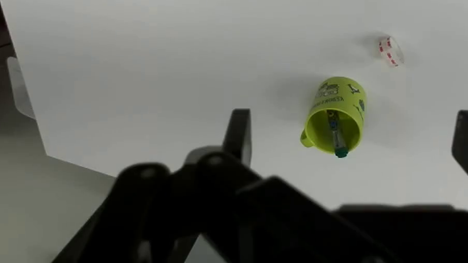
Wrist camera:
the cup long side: 4.9 in
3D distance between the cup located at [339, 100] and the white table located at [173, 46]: 12.5 in
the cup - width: 3.1 in
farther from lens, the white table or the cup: the white table
